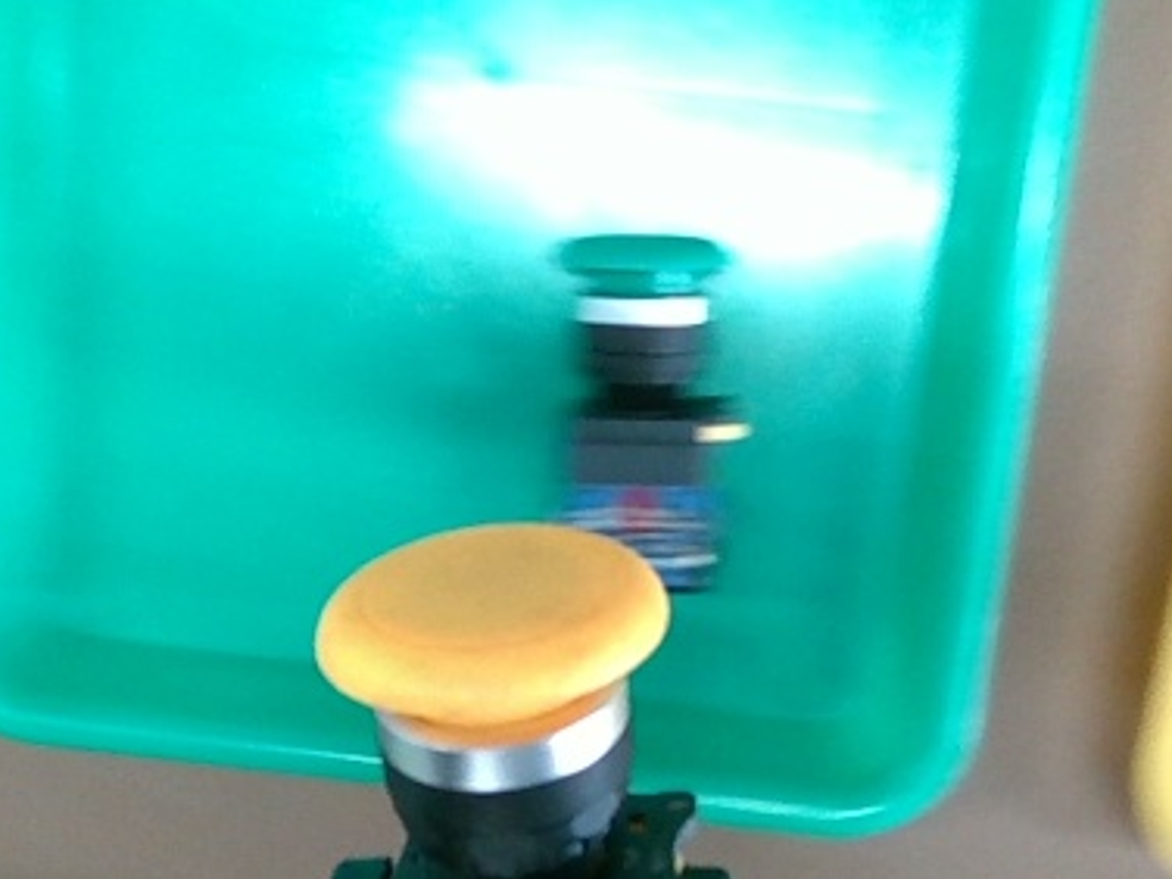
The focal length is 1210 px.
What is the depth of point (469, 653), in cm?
12.9
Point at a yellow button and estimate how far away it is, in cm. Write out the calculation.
Location: (475, 628)
Edges: (325, 671), (659, 582)
Size in the image = sqrt((659 - 325)^2 + (671 - 582)^2) = 346 px
Physical size: about 3.9 cm
Depth = focal length * physical size / size in the image = 1210 * 3.9 / 346 = 13.6 cm
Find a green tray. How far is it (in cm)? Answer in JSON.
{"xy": [288, 35], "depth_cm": 27.6}
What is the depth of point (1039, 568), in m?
0.296
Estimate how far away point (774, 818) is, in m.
0.286
